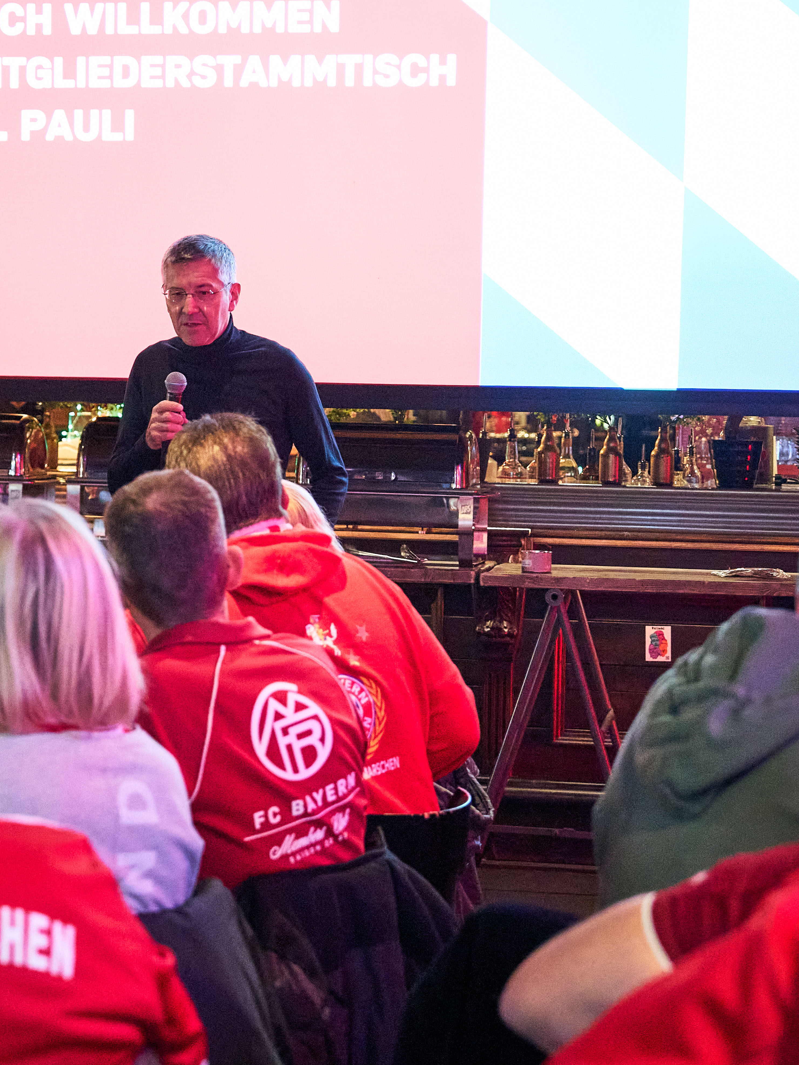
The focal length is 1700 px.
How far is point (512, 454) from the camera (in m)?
5.602
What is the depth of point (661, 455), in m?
5.410
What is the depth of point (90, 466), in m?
5.547
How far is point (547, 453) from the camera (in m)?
5.551
